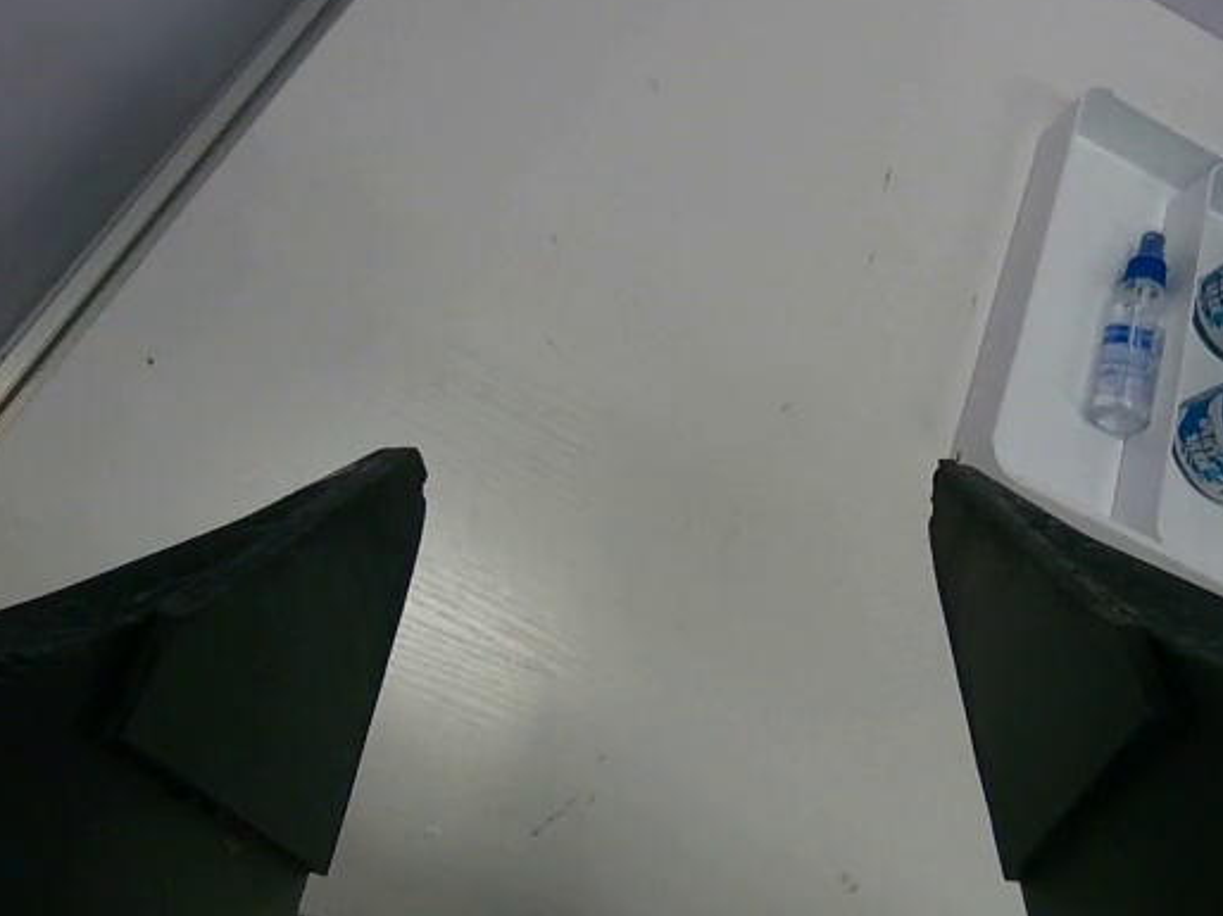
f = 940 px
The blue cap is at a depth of 536 mm.
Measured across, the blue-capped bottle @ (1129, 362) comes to 32 mm.
